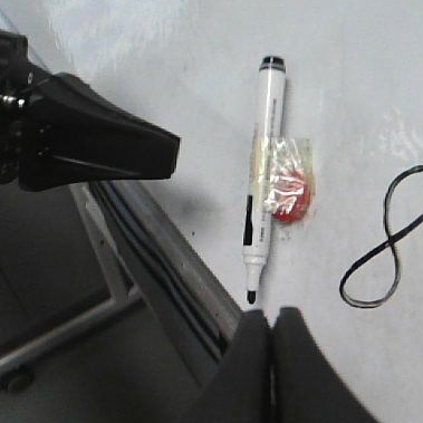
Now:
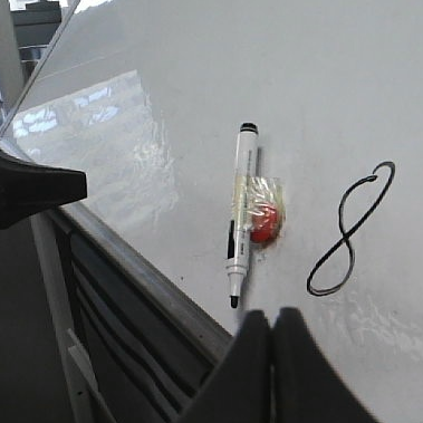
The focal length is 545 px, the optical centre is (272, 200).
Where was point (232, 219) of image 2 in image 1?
[250, 194]
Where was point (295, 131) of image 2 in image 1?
[331, 68]
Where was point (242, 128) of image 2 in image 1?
[265, 65]
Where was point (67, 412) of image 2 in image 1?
[91, 257]
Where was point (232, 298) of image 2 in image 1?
[249, 292]
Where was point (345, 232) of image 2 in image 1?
[391, 234]
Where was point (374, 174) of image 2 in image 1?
out of view
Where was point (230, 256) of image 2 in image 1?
[247, 242]
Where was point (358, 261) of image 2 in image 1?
[406, 277]
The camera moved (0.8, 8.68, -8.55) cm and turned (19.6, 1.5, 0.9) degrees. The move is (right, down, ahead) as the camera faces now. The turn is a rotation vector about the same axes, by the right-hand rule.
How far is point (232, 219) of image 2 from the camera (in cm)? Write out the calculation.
Same point in image 1: (250, 194)
Lens distortion: small
Without the rotation = (250, 194) rotated by (-19.6, -1.5, -0.9) degrees = (235, 388)
Disparity in y = 388 − 219 = 169 px
Pixels from centre = 388 − 200 = 188 px
Depth = (focal length × move down − pixels from centre × move ahead) / disparity = (545 × 8.68 − 188 × (-8.55)) / 169 = (4730.6 − (-1607.4)) / 169 = 6338 / 169 = 37.5 cm
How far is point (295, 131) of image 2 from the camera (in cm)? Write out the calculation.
Same point in image 1: (331, 68)
Lens distortion: small
Without the rotation = (331, 68) rotated by (-19.6, -1.5, -0.9) degrees = (315, 256)
Disparity in y = 256 − 131 = 125 px
Pixels from centre = 256 − 200 = 56 px
Depth = (focal length × move down − pixels from centre × move ahead) / disparity = (545 × 8.68 − 56 × (-8.55)) / 125 = (4730.6 − (-478.8)) / 125 = 5209.4 / 125 = 41.7 cm
